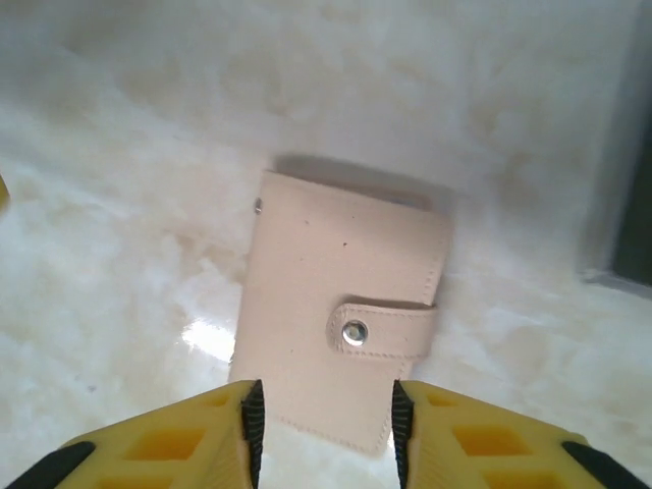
Prompt: Which one's nearer, the point at column 621, row 331 or the point at column 86, row 361?
Response: the point at column 621, row 331

Prompt: Taking depth into account, what's the distance between the point at column 621, row 331 and the metal snap at column 356, row 332?
Response: approx. 105 mm

Prompt: Estimate the distance between the camera and the metal snap at column 356, row 332.
Response: approx. 162 mm

Prompt: Which of the point at column 595, row 343 and the point at column 96, row 132 is the camera farther from?
Response: the point at column 96, row 132

Prompt: Find the real distance, not the image one, between the point at column 96, row 132 and the point at column 595, row 343.
Response: approx. 244 mm

Prompt: For this image, determine the depth of the point at column 325, row 237.
Response: approx. 163 mm

Prompt: Camera-to-point at column 486, row 161 range?
Response: approx. 159 mm

Prompt: What distance is the point at column 558, row 225 from the camera at?
Response: approx. 156 mm

